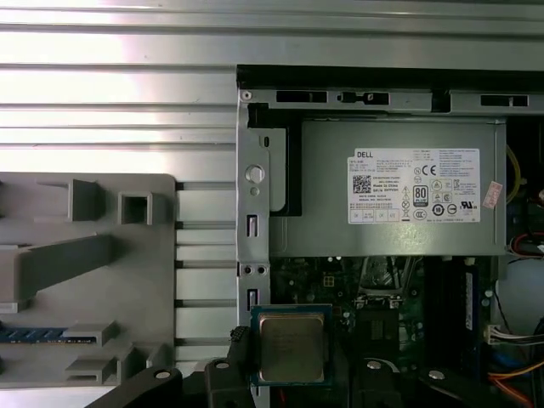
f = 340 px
Depth comparison of the grey power supply seen at x=382, y=186 and the cpu seen at x=291, y=347: the farther is the grey power supply.
Depth comparison of point x=20, y=65 and point x=449, y=154: the farther is point x=20, y=65.
Depth comparison of point x=427, y=163 and point x=127, y=19: the farther is point x=127, y=19.
The estimated distance from point x=163, y=265 to point x=203, y=260 is forty millimetres.
Between the cpu seen at x=291, y=347 and point x=127, y=19, the distance is three hundred fifty-two millimetres.
The picture puts point x=365, y=335 at a depth of three hundred thirty-two millimetres.
